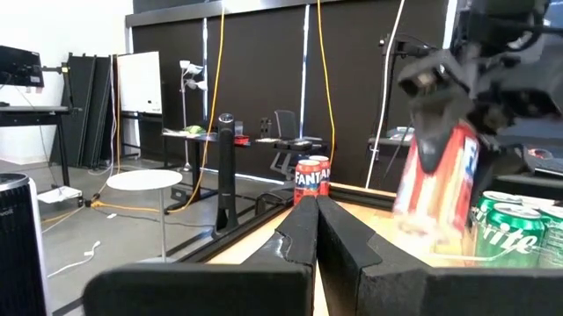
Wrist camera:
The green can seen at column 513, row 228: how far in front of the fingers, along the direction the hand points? About 23.1 centimeters, forward only.
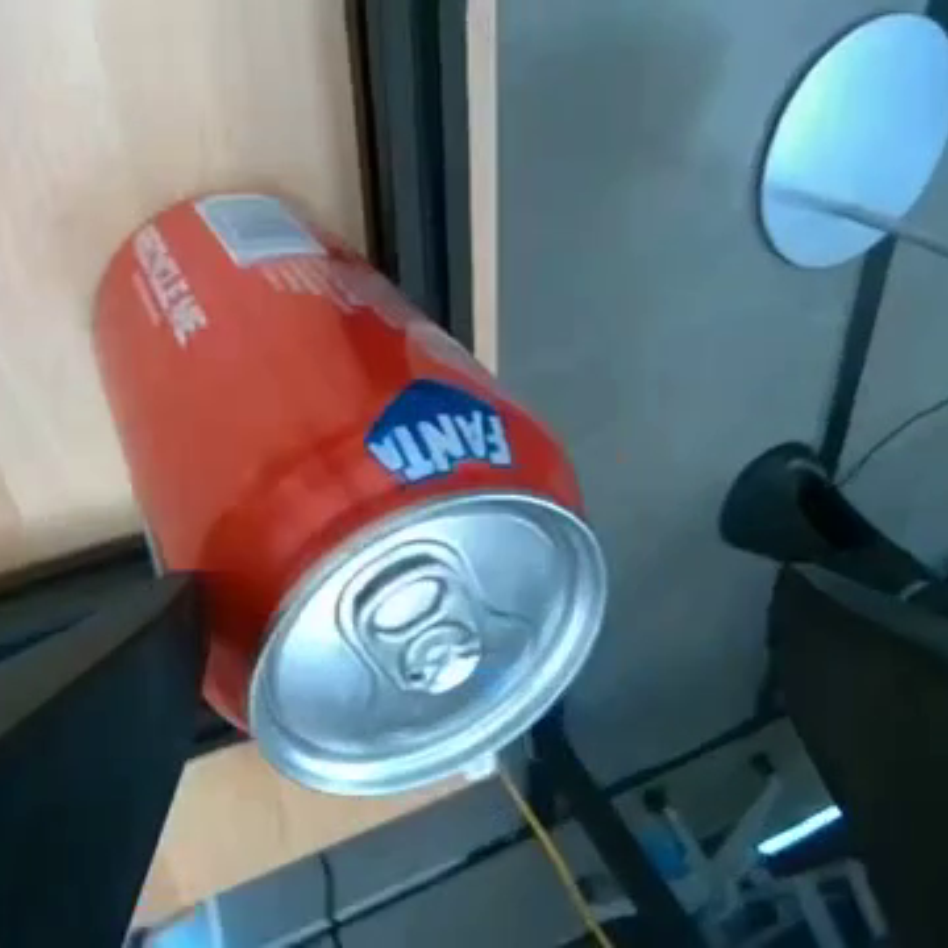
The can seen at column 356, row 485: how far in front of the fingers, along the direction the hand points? About 0.9 centimeters, forward only.
